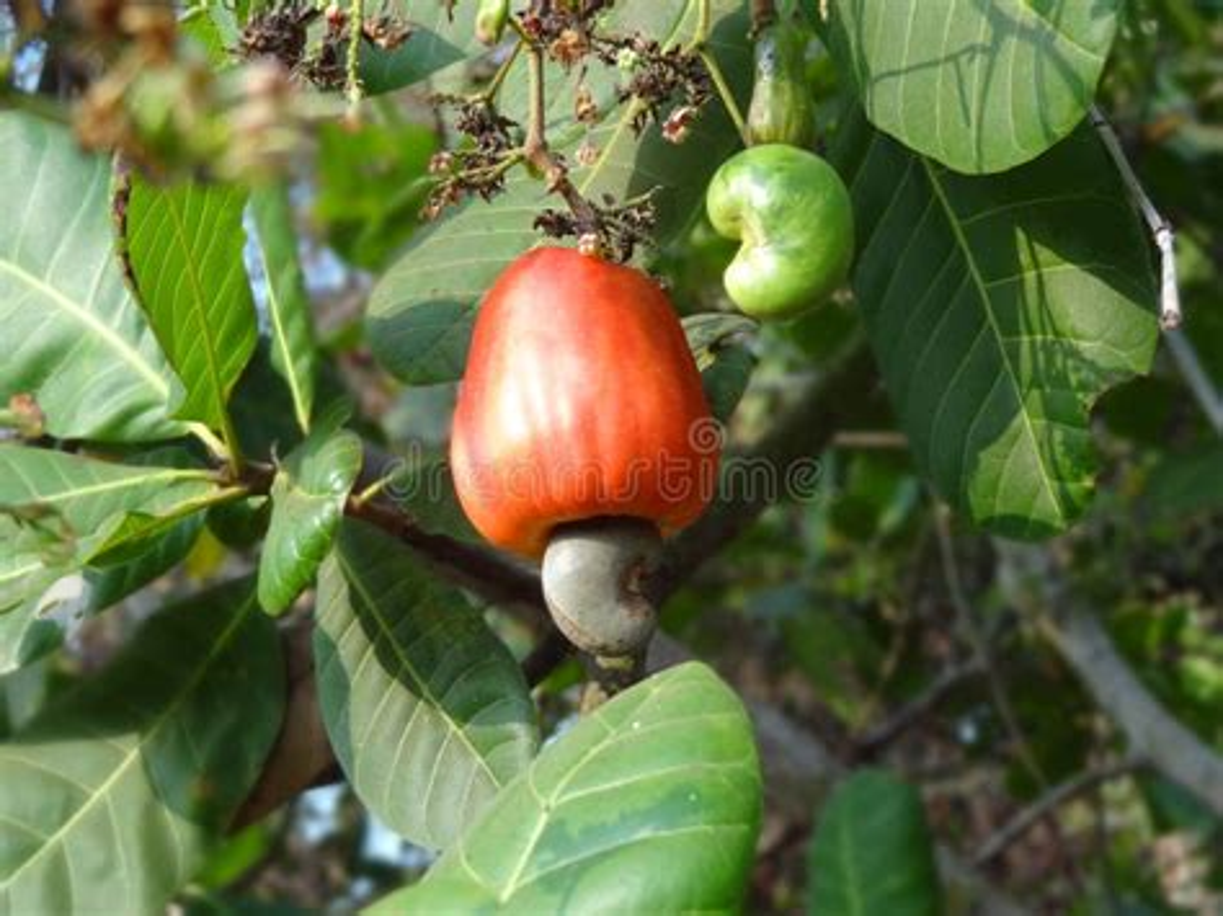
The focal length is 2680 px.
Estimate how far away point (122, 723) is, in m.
0.755
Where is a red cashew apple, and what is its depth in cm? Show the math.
Location: (581, 434)
Opposite edges: (566, 248), (602, 651)
Apparent size = √((602 - 566)² + (651 - 248)²) = 405 px
Physical size ≈ 9.3 cm
Depth = focal length × physical size / apparent size = 2680 × 9.3 / 405 = 61.5 cm
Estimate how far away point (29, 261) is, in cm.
77.3
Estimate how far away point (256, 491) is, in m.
0.730
